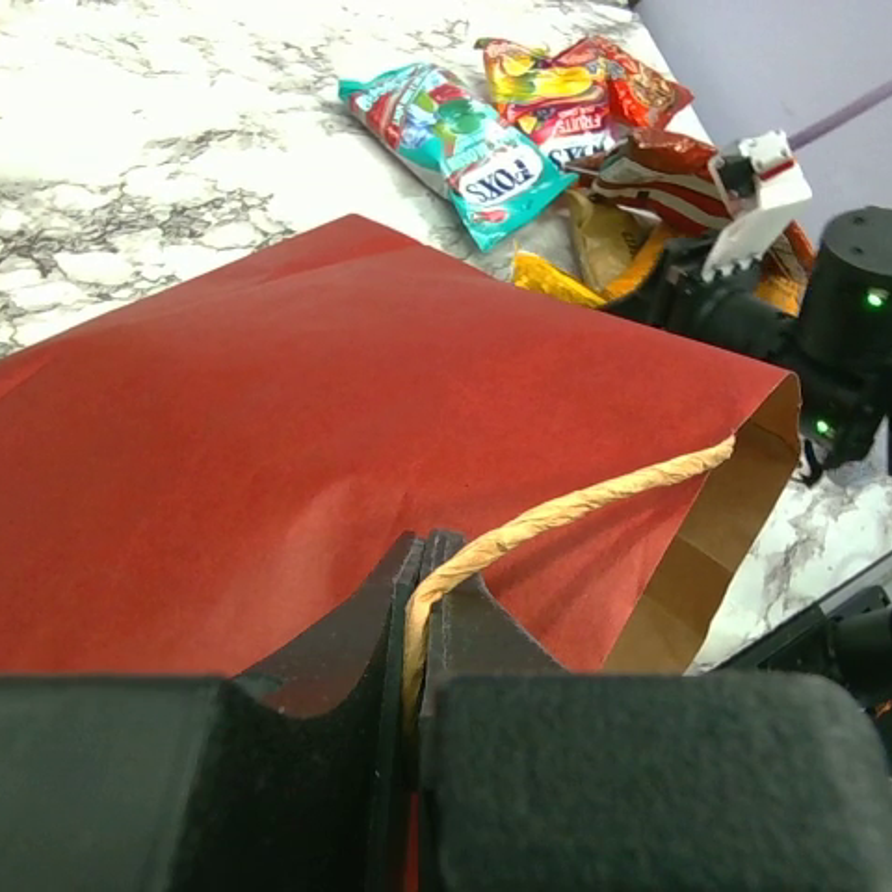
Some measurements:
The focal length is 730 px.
(1) What length does the teal packet at (448, 134) have? Reply in plain English.
Solution: Tip to tip, the teal packet at (448, 134) measures about 0.161 meters.
(2) For the teal packet at (448, 134) and the paper bag at (155, 491), which is farther from the camera? Reply in plain English.
Solution: Checking the teal packet at (448, 134) against the paper bag at (155, 491), the farther from the camera turns out to be the teal packet.
